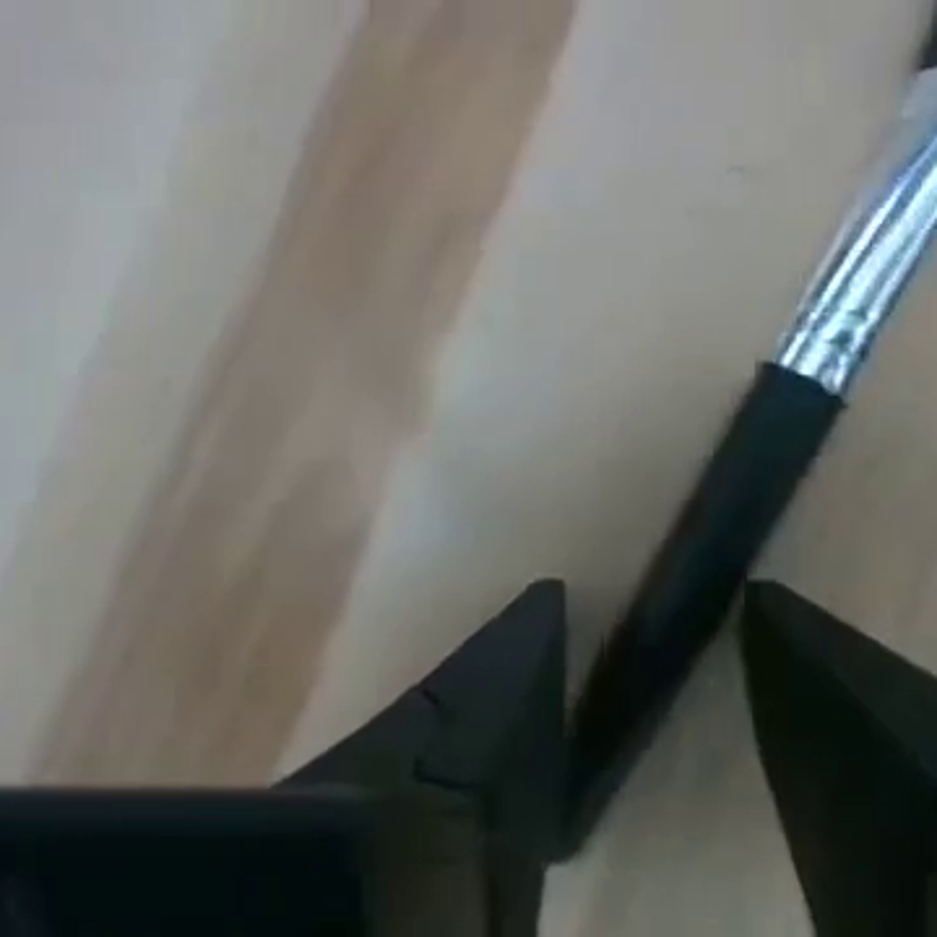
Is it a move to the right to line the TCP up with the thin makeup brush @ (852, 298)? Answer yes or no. Yes
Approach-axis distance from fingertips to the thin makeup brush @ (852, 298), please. The axial distance from the jaws to the thin makeup brush @ (852, 298) is 1.6 centimeters.
